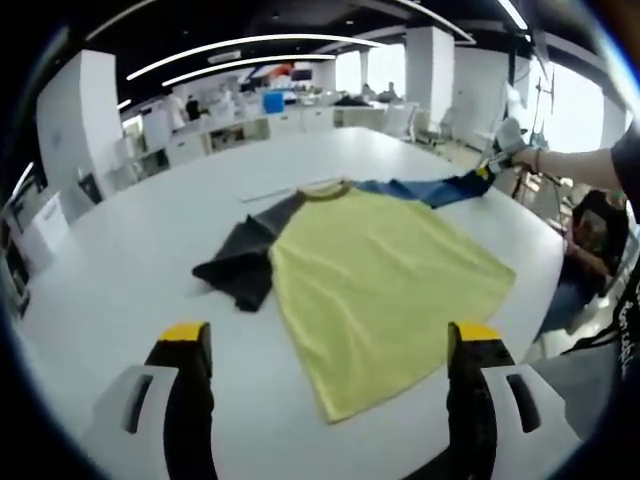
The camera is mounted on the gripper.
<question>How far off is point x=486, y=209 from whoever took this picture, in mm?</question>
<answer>433 millimeters</answer>
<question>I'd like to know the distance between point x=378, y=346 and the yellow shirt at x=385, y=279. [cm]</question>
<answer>10.1 centimeters</answer>
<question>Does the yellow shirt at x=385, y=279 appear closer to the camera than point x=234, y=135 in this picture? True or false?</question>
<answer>true</answer>
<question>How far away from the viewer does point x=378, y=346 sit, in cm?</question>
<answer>21.3 centimeters</answer>
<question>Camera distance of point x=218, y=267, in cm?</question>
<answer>27.8 centimeters</answer>
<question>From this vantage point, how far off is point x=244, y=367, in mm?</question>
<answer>193 millimeters</answer>
